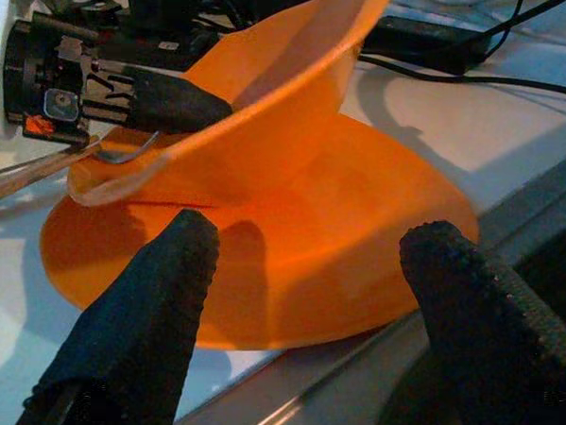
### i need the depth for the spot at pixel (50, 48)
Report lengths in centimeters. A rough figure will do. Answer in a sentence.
Looking through the camera, the spot at pixel (50, 48) is about 16 centimeters away.

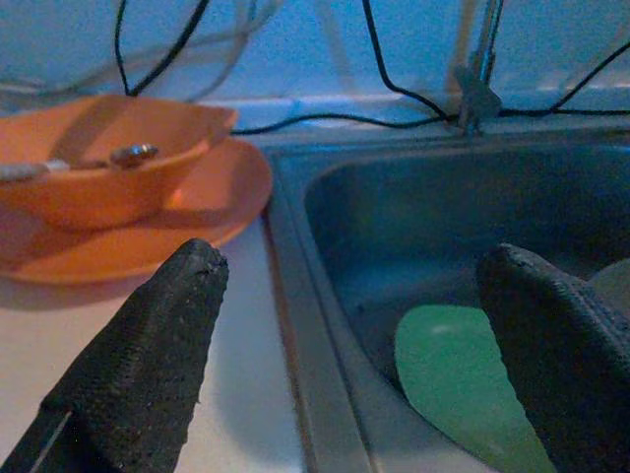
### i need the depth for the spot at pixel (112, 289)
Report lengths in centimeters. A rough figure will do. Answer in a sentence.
Looking through the camera, the spot at pixel (112, 289) is about 22 centimeters away.

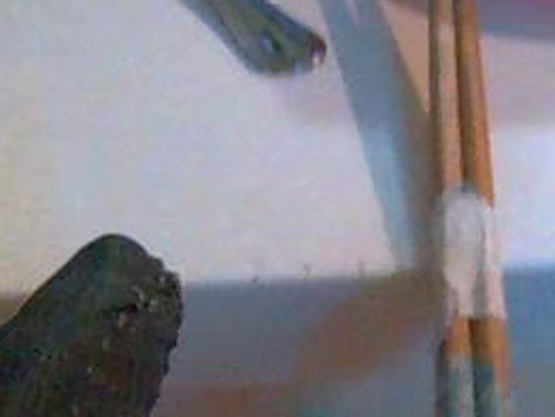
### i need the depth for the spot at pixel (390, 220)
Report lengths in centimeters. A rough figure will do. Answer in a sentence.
Looking through the camera, the spot at pixel (390, 220) is about 19 centimeters away.

